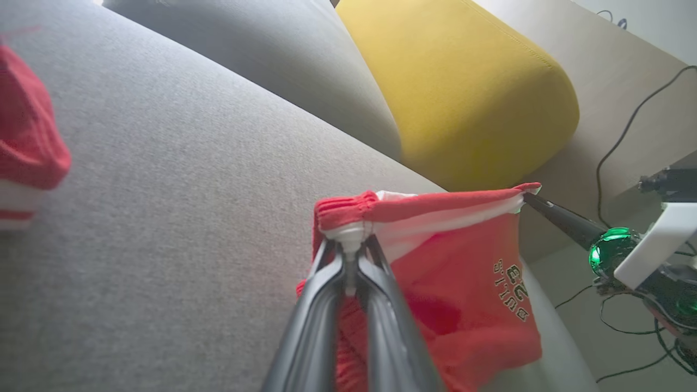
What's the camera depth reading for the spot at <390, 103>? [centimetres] 74.5 cm.
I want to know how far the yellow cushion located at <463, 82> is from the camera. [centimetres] 59.8 cm.
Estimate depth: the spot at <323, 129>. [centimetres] 28.7 cm.
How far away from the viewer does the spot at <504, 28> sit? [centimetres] 61.2 cm.
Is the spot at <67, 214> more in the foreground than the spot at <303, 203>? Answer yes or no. Yes.
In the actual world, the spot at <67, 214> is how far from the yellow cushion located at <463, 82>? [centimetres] 68.6 cm.
